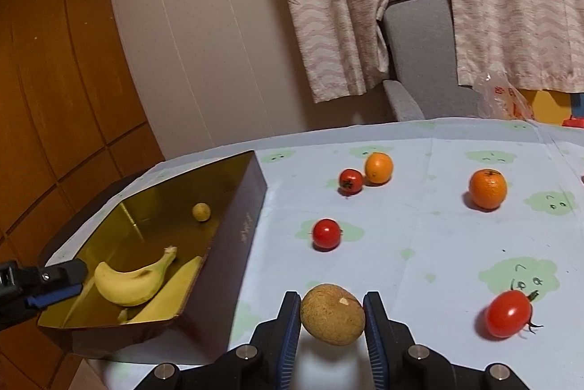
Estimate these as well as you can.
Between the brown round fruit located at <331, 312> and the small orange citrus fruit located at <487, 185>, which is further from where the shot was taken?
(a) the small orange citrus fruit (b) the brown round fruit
a
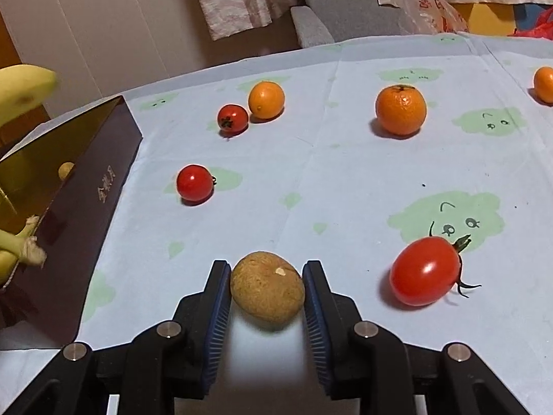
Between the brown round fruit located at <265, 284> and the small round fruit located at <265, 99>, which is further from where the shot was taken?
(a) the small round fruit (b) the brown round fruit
a
